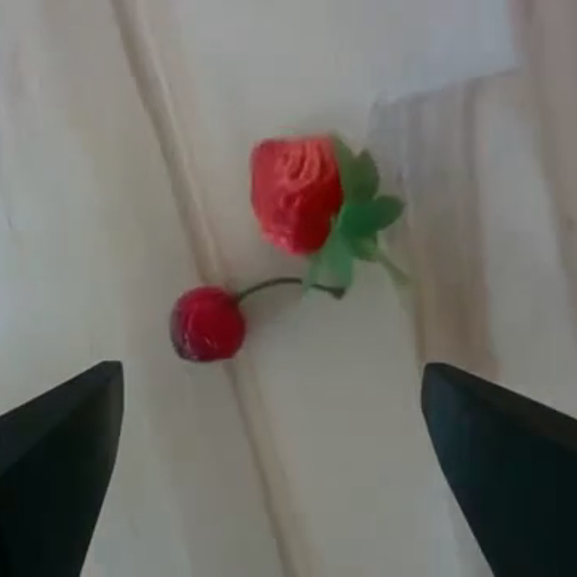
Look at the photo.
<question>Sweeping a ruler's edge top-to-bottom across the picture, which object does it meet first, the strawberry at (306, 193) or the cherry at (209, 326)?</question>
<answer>The strawberry.</answer>
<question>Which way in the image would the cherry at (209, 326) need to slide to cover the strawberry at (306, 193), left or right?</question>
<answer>Right.</answer>
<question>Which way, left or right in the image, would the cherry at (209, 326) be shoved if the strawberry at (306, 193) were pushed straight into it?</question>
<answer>Left.</answer>
